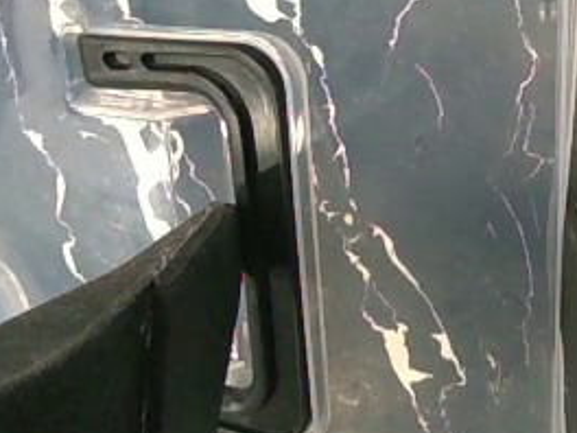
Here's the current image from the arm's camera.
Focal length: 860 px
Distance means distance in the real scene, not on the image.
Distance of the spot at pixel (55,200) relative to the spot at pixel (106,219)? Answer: 2.0 cm.
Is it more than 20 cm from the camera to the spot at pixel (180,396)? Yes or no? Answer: No.
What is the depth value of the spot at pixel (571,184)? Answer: 18.1 cm.
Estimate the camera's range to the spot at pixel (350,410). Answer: 22.6 cm.
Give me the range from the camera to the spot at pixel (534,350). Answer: 19.4 cm.
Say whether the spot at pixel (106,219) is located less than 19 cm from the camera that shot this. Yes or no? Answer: No.
